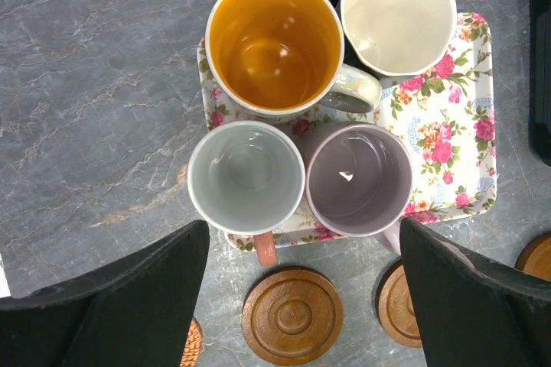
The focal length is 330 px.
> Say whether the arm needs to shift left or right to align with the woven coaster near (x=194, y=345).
left
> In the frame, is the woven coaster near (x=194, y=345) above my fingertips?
no
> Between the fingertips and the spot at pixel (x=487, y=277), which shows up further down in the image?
the spot at pixel (x=487, y=277)
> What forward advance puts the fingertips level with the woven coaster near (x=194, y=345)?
about 8 millimeters
